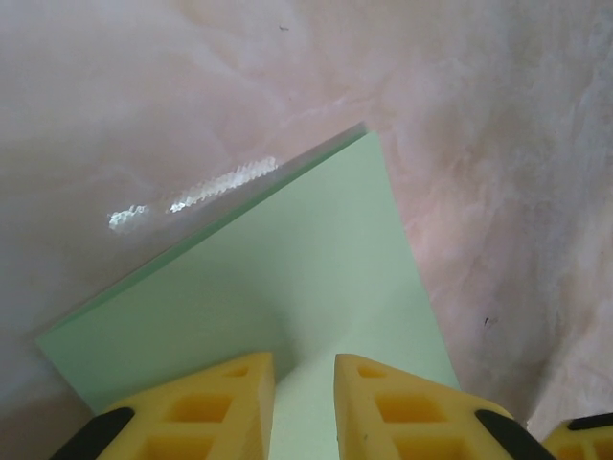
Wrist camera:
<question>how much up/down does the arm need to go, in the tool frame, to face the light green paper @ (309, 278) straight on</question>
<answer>1.6 cm up</answer>
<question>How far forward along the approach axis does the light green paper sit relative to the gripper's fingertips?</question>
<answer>1.7 cm</answer>
